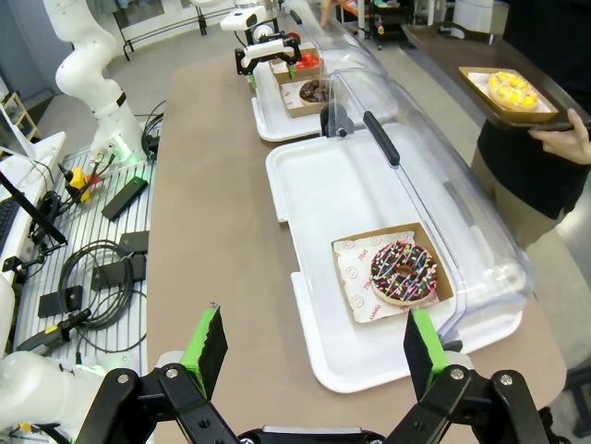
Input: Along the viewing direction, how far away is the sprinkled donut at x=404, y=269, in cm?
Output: It's roughly 43.5 cm from the lens.
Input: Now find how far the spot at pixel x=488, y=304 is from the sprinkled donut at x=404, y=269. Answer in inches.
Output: 6.4 in or so.
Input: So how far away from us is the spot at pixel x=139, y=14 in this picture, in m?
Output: 3.231 m or so.
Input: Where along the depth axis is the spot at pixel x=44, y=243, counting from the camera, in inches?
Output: Depth: 28.2 in.
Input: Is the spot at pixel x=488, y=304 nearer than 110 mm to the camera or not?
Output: No
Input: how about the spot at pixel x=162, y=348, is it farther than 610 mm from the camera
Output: No
